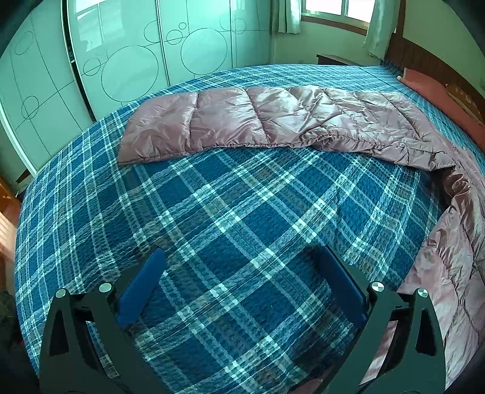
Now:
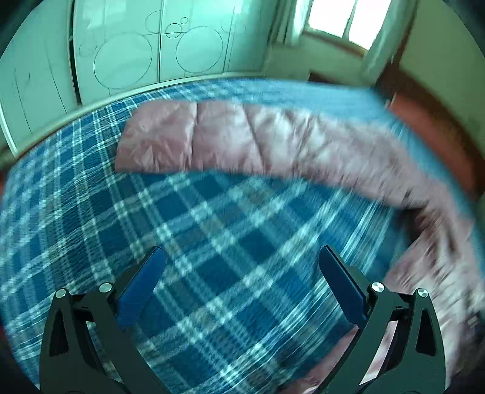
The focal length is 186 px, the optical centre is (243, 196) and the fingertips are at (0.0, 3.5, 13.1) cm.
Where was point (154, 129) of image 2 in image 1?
[154, 121]
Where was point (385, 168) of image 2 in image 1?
[405, 131]
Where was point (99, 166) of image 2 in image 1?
[107, 165]
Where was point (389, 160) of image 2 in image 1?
[408, 123]
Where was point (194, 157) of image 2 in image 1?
[193, 138]
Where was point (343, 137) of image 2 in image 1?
[355, 105]
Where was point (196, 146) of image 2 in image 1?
[194, 128]
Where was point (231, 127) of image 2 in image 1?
[231, 107]
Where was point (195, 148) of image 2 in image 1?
[193, 130]
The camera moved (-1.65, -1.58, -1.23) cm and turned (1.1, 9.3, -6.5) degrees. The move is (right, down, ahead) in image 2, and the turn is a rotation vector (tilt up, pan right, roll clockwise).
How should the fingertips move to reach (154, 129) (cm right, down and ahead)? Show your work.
Match in image 1: (154, 121)
Lens distortion: noticeable, but triangulation still works here
Without the rotation = (154, 121) rotated by (-1.1, -9.3, 6.5) degrees = (125, 106)
Shift in x = 125 − 154 = -29 px
Pixels from centre = 125 − 243 = -118 px
Depth = (focal length × move right − pixels from centre × move ahead) / shift = (186 × (-1.65) − (-118) × (-1.23)) / (-29) = (-306.9 − 145.14) / (-29) = -452.04 / (-29) = 15.6 cm
Right of the camera ≈ -8.5 cm
Down from the camera ≈ -6.5 cm
Offset = (right, down, depth) − fingertips = (-8.5, -6.5, 15.6) − (0.0, 3.5, 13.1) = (-8.5, -10.0, 2.5) cm
If I closed now, would that point be between the fingertips? no
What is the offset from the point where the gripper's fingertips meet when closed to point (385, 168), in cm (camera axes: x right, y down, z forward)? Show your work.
Match in image 1: (405, 131)
Lens distortion: too large to triangulate
Depth by eye ≈ 20.4 cm
Right of the camera ≈ 20.1 cm
Down from the camera ≈ -3.9 cm
Offset = (right, down, depth) − fingertips = (20.1, -3.9, 20.4) − (0.0, 3.5, 13.1) = (20.1, -7.4, 7.3) cm
If I closed now, would that point be between the fingertips? no
